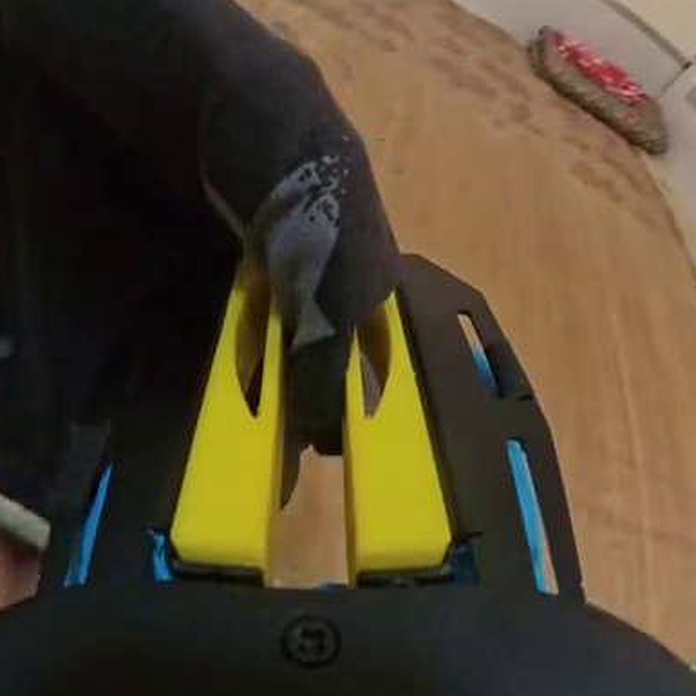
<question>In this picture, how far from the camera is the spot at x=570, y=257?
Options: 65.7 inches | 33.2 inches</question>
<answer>33.2 inches</answer>
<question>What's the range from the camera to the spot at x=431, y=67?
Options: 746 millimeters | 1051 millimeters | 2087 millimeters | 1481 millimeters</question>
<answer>1051 millimeters</answer>
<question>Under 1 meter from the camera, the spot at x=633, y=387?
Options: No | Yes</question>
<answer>Yes</answer>
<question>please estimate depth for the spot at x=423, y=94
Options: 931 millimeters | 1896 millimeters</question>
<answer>931 millimeters</answer>
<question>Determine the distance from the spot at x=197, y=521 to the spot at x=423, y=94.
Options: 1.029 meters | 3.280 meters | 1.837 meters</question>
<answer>1.029 meters</answer>
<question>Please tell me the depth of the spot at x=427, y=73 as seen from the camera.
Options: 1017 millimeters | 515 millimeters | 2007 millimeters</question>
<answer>1017 millimeters</answer>
